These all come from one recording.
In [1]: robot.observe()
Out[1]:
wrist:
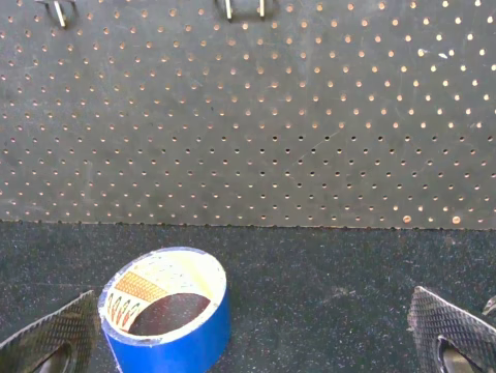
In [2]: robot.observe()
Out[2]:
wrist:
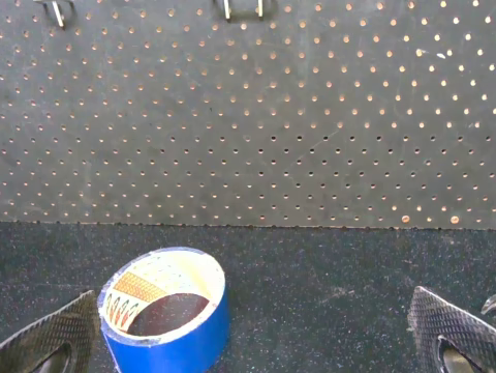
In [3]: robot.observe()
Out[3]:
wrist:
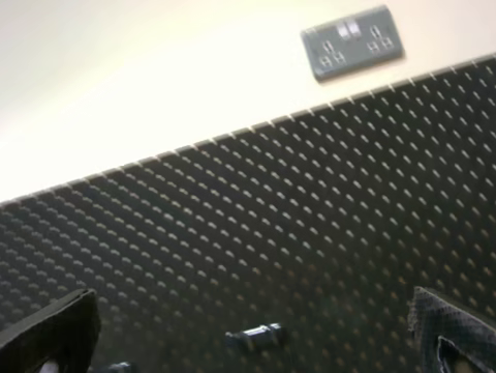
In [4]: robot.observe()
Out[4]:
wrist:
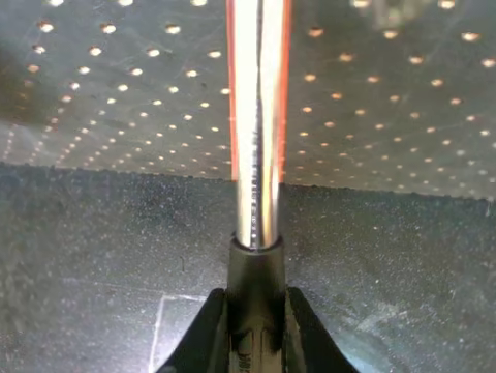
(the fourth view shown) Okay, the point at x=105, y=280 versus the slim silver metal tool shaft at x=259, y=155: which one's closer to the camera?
The slim silver metal tool shaft at x=259, y=155
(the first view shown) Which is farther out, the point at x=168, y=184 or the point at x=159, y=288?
The point at x=168, y=184
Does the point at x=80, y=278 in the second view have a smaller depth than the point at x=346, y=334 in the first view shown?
No
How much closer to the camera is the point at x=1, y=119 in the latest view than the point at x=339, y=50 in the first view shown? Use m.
0.069 m
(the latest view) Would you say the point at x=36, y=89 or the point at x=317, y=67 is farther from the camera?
The point at x=36, y=89
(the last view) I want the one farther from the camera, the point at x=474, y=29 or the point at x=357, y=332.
The point at x=357, y=332
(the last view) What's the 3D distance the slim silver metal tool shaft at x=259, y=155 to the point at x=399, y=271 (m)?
0.222 m
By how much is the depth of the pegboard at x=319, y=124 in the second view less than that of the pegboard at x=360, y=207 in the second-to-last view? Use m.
0.067 m
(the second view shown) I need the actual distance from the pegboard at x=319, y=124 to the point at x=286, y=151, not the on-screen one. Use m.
0.042 m
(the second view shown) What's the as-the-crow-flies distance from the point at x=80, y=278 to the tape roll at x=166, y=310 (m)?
0.102 m
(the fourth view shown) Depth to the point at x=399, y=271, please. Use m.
0.253 m
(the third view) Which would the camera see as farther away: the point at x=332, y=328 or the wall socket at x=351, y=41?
The wall socket at x=351, y=41
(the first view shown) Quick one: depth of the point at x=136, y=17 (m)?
0.307 m
